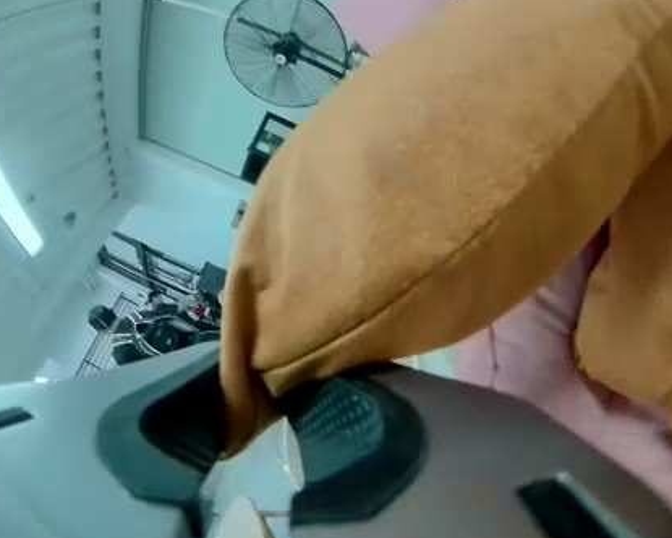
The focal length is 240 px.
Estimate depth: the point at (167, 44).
1314 millimetres
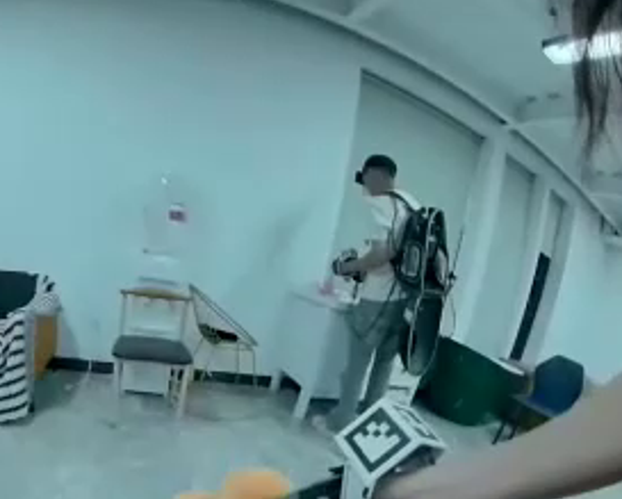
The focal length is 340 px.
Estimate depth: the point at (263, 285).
2331 millimetres
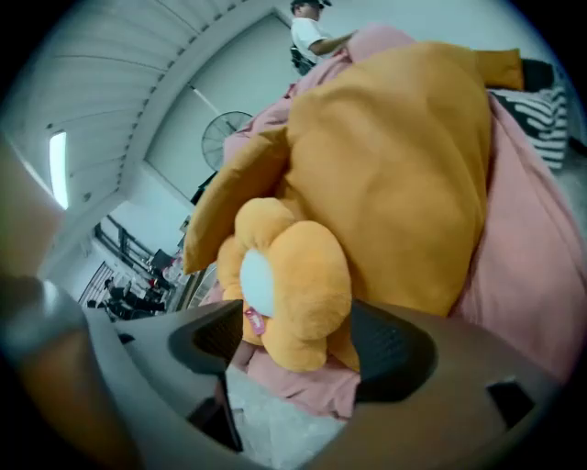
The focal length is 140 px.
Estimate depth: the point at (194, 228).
258 millimetres
